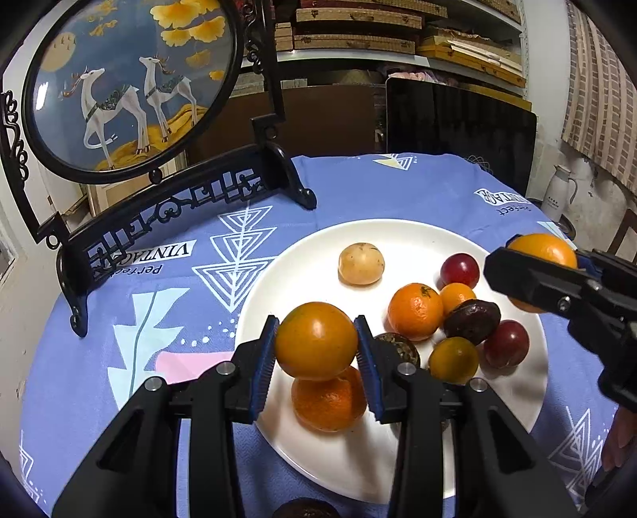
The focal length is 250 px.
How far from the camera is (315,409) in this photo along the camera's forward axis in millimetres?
115

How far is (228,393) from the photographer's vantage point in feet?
0.221

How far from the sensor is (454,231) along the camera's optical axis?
0.913 feet

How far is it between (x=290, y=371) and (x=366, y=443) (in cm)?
8.6

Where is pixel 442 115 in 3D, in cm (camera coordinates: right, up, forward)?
(54.4, 62.6, 80.4)

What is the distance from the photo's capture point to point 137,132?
20.5 centimetres

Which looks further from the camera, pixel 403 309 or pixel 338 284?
pixel 338 284

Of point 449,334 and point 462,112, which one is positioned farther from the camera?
point 462,112

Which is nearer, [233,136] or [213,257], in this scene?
[213,257]

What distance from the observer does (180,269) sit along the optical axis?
0.267 meters

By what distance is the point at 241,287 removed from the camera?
242 mm

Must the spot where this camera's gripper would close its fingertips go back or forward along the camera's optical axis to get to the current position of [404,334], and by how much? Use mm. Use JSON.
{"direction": "forward", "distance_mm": 36}

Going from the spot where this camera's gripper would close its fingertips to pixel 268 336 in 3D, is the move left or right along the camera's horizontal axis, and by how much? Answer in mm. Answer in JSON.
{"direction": "left", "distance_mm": 19}

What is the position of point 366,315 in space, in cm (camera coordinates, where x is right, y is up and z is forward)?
(4.4, -4.6, 20.2)

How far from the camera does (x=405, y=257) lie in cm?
24.3

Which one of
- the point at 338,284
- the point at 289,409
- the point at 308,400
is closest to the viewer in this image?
the point at 308,400

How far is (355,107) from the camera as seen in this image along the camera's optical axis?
869mm

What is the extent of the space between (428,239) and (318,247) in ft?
0.390

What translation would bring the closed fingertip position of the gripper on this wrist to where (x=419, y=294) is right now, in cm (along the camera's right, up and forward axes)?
(7.7, 1.1, 3.6)

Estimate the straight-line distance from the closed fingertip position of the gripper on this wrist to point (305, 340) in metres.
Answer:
0.037

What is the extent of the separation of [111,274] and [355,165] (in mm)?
472

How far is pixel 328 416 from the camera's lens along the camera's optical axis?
0.371 feet

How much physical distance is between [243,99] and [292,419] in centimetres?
106.5

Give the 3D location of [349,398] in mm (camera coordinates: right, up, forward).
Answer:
(19, -73, 116)

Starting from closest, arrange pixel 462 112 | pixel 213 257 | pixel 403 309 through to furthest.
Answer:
pixel 403 309, pixel 213 257, pixel 462 112

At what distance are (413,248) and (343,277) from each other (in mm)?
87

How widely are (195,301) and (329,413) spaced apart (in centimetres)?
18.0
